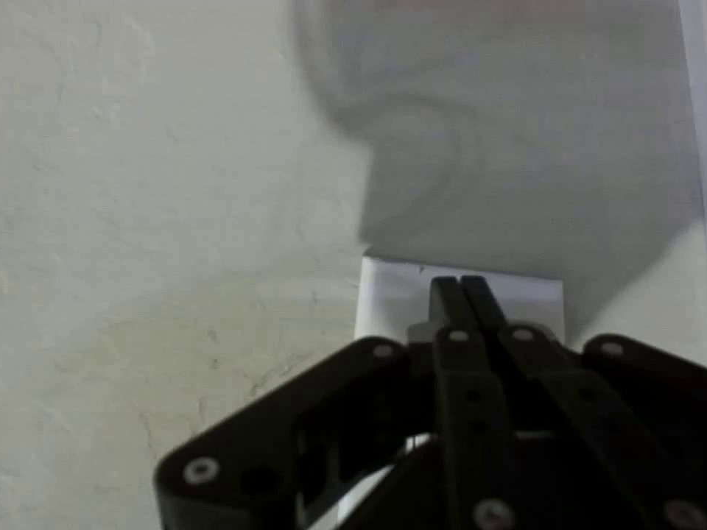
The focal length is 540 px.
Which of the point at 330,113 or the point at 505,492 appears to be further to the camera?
the point at 330,113

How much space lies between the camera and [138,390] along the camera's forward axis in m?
0.186

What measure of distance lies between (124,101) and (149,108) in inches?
0.40

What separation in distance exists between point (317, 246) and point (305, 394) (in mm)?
110

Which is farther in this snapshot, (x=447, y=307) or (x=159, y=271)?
(x=159, y=271)

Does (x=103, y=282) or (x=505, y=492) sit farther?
(x=103, y=282)

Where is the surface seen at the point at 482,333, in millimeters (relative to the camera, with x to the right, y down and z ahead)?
(32, 17, 133)

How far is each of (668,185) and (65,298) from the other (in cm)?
25.0

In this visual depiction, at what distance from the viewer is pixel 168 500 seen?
8.0 cm

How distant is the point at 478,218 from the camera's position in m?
0.222

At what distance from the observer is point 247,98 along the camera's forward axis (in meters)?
0.228

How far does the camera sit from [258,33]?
0.239 m

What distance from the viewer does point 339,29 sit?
0.245 m

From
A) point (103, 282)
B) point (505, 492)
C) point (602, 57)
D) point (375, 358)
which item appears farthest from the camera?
point (602, 57)

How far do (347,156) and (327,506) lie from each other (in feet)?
0.495

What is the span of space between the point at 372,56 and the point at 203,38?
7.3cm

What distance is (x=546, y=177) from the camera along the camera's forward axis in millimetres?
232

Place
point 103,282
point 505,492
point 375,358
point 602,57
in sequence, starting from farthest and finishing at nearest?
1. point 602,57
2. point 103,282
3. point 375,358
4. point 505,492

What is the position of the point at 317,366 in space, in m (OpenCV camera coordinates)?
(-0.008, 0.022, 0.115)

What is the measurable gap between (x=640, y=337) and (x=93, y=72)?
24.6 centimetres

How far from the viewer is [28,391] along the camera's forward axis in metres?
0.183

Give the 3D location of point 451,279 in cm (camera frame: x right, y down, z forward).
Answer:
(3.0, 0.4, 16.4)

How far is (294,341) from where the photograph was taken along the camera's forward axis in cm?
19.7
